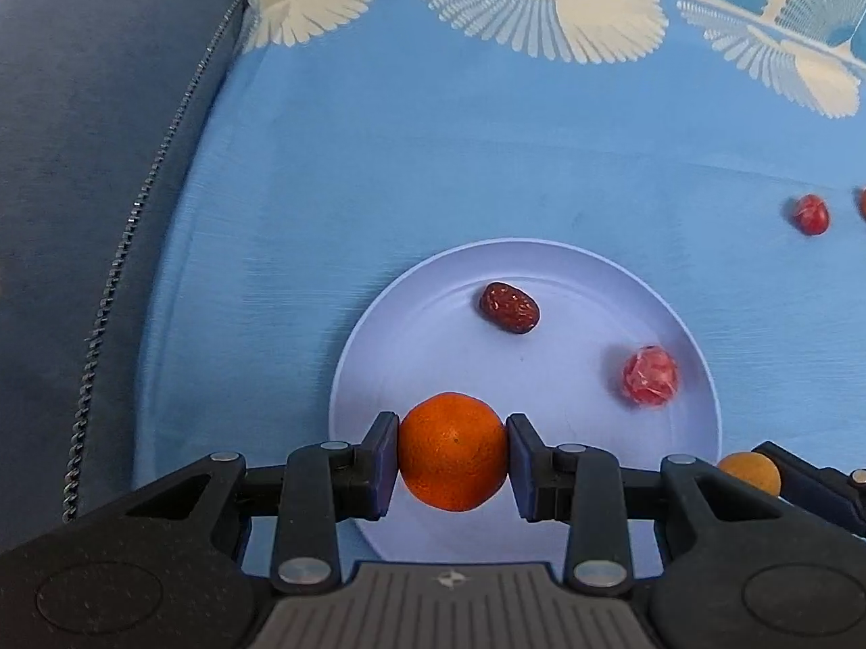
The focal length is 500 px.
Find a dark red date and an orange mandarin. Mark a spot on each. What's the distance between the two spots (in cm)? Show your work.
Dark red date: pixel (508, 307), depth ~ 26.0 cm
Orange mandarin: pixel (453, 450), depth ~ 13.1 cm
Difference in the image plane ~ 4.6 cm
Depth difference = 26.0 - 13.1 = 12.9 cm
Straight-line distance = sqrt(difference in the image plane**2 + depth difference**2) = sqrt(4.6**2 + 12.9**2) = 13.7 cm
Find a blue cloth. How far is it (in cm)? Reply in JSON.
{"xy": [470, 155], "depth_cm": 33.5}
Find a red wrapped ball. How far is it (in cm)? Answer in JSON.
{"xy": [651, 377], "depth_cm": 23.8}
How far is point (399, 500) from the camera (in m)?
0.221
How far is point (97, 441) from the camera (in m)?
0.188
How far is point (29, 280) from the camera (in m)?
0.158
